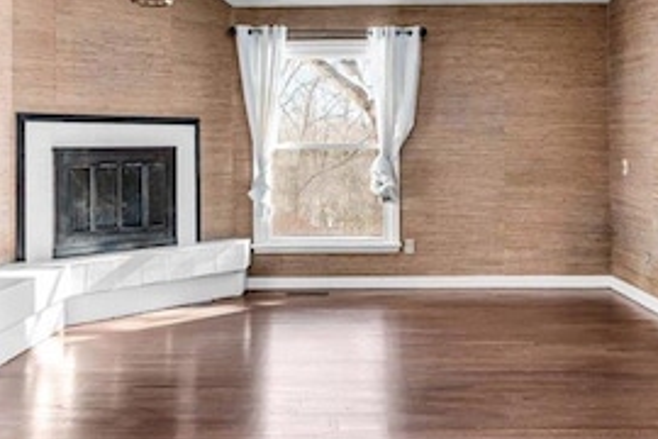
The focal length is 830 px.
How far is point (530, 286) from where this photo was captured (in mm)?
7140

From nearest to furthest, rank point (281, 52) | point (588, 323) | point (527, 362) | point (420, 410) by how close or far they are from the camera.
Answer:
point (420, 410) < point (527, 362) < point (588, 323) < point (281, 52)

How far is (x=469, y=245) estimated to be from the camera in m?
7.17

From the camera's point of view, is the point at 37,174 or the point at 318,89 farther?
the point at 318,89

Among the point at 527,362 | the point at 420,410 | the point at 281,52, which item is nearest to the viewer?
the point at 420,410

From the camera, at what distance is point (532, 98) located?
23.1 feet

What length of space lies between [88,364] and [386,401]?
180 cm

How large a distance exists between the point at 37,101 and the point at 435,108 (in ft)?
10.6

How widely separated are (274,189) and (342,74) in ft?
3.83

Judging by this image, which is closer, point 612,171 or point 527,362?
point 527,362

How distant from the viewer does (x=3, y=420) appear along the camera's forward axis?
150 inches

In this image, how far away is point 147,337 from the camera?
17.8ft

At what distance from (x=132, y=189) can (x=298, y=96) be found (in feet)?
5.63

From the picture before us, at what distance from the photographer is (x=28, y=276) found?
5149mm

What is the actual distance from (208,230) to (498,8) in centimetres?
311

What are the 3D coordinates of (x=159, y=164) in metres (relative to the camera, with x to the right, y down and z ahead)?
(-1.33, -0.44, 6.57)

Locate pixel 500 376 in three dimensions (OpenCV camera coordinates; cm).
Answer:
(91, 82, 441)

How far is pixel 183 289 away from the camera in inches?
256

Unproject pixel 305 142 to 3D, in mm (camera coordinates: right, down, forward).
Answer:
(-198, -684, 7275)

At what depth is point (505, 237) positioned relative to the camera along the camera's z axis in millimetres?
7146

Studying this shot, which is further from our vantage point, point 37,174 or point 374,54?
point 374,54

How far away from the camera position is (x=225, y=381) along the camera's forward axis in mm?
4378

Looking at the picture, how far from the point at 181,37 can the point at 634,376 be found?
13.9 feet
